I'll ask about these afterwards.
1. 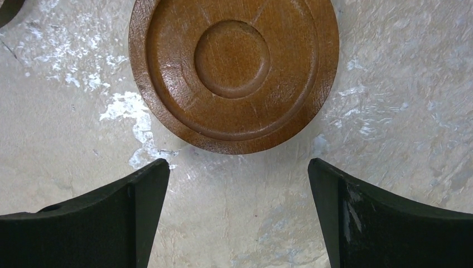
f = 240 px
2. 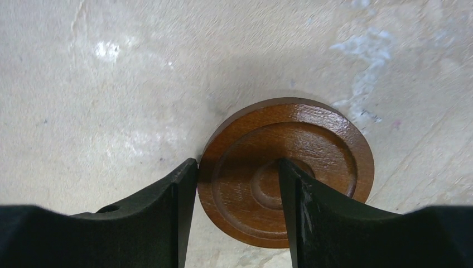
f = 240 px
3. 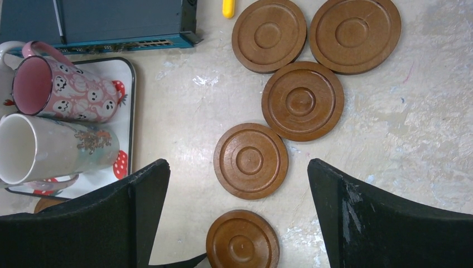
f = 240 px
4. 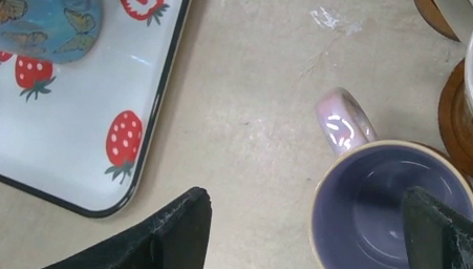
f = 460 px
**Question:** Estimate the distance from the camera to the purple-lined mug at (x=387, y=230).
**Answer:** 31.2 centimetres.

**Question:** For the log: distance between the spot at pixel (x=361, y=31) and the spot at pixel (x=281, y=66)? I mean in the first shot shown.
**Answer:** 4.5 centimetres.

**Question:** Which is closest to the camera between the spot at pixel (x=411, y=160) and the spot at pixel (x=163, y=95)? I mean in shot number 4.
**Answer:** The spot at pixel (x=411, y=160).

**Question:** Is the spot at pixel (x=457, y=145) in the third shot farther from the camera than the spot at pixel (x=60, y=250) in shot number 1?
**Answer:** Yes.

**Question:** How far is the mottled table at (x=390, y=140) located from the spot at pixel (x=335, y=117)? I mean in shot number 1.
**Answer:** 3.9 centimetres.

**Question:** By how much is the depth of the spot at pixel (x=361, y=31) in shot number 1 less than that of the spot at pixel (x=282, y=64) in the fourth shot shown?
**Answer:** 25.4 centimetres.

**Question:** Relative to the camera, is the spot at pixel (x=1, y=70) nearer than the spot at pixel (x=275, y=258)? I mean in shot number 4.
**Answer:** No.

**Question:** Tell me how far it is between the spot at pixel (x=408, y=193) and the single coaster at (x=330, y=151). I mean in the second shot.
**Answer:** 7.4 centimetres.

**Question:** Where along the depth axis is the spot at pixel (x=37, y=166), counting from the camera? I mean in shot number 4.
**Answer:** 47.0 centimetres.

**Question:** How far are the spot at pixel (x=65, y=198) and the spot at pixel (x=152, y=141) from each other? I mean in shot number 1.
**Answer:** 9.4 centimetres.

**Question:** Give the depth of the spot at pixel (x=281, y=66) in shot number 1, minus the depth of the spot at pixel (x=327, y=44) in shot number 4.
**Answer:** -23.5 centimetres.

